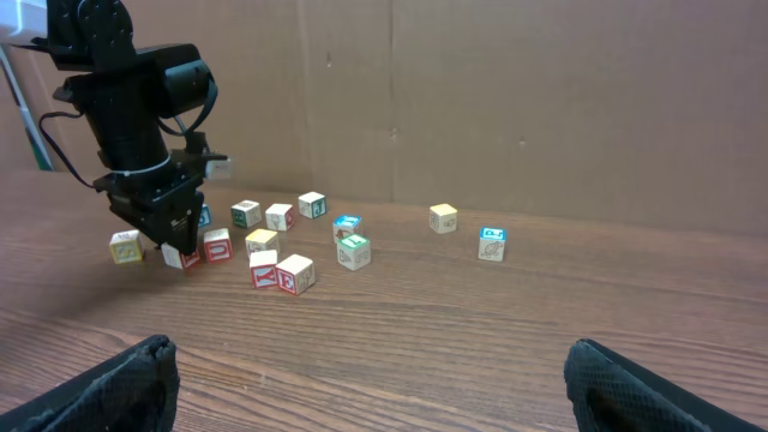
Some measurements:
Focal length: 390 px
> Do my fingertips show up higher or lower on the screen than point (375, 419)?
higher
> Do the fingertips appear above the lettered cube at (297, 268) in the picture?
no
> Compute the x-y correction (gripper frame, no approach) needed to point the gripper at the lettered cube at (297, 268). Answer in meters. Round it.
0.09 left, then 0.16 down
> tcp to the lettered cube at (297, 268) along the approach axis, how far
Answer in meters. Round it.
0.29
